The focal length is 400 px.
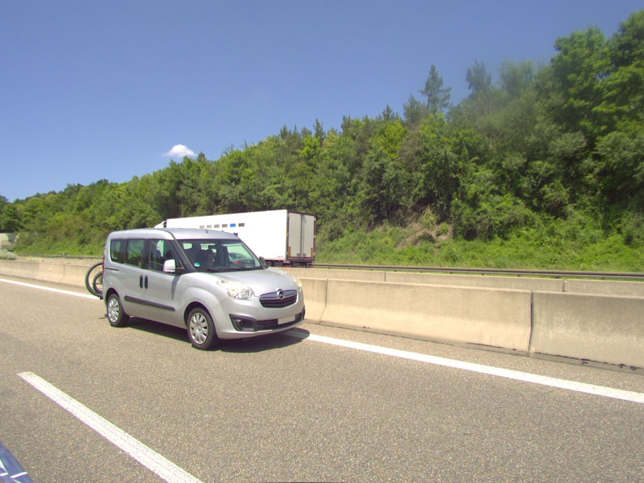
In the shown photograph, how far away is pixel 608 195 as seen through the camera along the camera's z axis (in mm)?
31047

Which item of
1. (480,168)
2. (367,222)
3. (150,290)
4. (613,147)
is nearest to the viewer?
(150,290)

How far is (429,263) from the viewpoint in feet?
104

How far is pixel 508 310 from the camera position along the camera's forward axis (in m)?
5.63

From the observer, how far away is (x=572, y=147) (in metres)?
29.5

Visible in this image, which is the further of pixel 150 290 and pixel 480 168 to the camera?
pixel 480 168

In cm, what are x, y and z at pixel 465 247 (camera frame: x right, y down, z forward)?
(1144, 48, 3257)

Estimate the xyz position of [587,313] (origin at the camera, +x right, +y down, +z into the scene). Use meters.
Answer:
(3.26, 0.86, 5.10)

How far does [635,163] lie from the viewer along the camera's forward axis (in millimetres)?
27610

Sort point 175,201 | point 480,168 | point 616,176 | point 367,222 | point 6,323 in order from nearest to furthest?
point 6,323, point 616,176, point 480,168, point 367,222, point 175,201

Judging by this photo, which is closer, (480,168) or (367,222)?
(480,168)

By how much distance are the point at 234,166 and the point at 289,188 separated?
477 inches

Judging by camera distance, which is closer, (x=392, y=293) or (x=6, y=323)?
(x=392, y=293)

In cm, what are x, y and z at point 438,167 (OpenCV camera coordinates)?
(1053, -652, 3681)

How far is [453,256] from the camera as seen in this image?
3070 cm

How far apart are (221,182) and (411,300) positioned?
54853mm

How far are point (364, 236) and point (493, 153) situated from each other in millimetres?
13527

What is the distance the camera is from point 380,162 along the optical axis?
3968 cm

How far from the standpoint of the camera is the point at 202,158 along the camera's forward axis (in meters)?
78.6

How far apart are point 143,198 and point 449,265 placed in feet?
191

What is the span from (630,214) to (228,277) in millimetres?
30112

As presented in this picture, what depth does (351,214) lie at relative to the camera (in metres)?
42.7

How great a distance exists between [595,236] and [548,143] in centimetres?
762
